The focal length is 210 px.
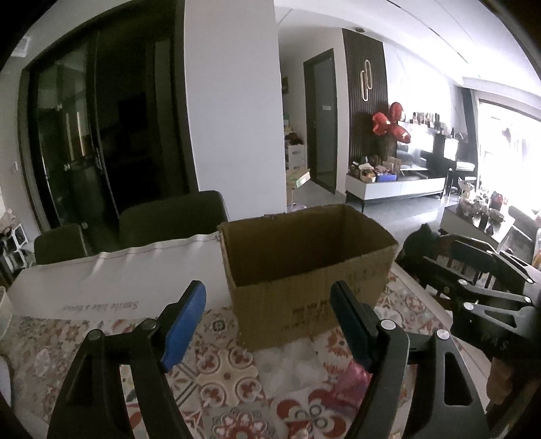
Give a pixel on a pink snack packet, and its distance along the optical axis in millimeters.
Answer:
(352, 382), 204 millimeters

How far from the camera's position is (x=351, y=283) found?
0.249 m

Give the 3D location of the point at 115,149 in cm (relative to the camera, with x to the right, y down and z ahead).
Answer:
(-108.1, -56.9, 110.2)

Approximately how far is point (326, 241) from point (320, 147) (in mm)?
3067

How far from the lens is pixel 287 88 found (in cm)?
333.8

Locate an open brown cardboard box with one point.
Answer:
(304,270)

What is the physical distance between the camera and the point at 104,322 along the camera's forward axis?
12.07 inches

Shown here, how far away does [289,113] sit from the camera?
3.558 m

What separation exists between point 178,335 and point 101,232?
1.792 metres

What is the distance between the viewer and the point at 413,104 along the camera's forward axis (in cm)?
209.4

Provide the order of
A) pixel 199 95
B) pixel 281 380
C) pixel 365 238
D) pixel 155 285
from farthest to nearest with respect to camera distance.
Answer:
pixel 199 95
pixel 155 285
pixel 365 238
pixel 281 380

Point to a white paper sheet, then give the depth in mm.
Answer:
[112, 280], 425 mm

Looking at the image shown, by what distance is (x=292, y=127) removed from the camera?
3.629 meters

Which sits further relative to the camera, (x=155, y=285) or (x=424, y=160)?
(x=424, y=160)

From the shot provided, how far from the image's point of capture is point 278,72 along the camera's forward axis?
1052mm

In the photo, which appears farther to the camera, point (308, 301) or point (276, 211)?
point (276, 211)

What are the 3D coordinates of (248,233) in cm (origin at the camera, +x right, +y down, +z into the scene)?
(-3.2, 0.6, 33.7)

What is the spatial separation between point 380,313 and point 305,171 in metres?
1.910

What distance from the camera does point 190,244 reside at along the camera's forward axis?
56.2 centimetres

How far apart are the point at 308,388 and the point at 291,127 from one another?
408.6cm
